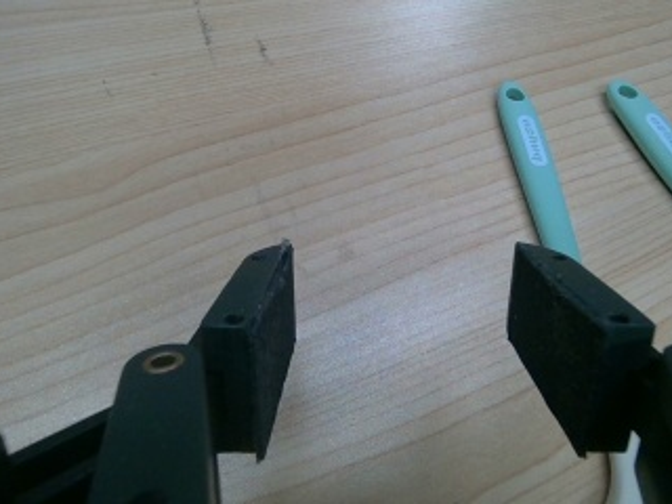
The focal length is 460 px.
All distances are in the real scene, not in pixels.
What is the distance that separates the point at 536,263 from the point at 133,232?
12.3 centimetres

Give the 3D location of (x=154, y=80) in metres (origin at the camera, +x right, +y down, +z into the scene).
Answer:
(-0.071, -0.067, 0.180)

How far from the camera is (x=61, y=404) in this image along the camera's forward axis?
12.7 centimetres

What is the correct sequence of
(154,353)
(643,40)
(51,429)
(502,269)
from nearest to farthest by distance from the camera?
1. (154,353)
2. (51,429)
3. (502,269)
4. (643,40)

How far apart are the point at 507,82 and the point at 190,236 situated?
0.138 meters

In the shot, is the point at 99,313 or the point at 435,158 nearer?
the point at 99,313

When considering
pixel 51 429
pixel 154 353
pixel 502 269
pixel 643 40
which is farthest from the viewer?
pixel 643 40

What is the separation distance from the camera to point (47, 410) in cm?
12.6

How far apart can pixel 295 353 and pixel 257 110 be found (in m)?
0.096

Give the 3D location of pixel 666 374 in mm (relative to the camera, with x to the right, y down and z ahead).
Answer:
(46, 17, 61)

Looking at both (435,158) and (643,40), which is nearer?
(435,158)

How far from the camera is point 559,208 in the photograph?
0.157 meters

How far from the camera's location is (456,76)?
7.50 inches

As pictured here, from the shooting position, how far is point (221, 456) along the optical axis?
4.85 inches

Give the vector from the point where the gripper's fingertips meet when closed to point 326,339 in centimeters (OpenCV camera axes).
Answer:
(-1.8, 2.0, 2.7)

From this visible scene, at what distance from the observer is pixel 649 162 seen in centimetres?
17.5

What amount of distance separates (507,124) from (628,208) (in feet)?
0.182

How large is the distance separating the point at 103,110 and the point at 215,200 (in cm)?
5.9

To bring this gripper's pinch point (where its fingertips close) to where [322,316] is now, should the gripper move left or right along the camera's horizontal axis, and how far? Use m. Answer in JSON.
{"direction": "left", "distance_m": 0.019}

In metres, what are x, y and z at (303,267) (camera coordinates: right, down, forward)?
(-0.010, 0.005, 0.149)

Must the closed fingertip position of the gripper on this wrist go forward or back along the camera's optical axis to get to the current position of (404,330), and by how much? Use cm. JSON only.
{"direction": "forward", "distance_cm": 2.9}

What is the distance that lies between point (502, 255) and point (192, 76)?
0.138 m

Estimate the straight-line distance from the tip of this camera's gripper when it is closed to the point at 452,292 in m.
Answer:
0.043

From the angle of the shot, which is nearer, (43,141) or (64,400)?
(64,400)

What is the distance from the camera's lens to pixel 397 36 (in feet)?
0.655

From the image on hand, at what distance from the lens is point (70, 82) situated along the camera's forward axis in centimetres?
17.8

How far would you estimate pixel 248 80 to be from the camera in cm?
18.3
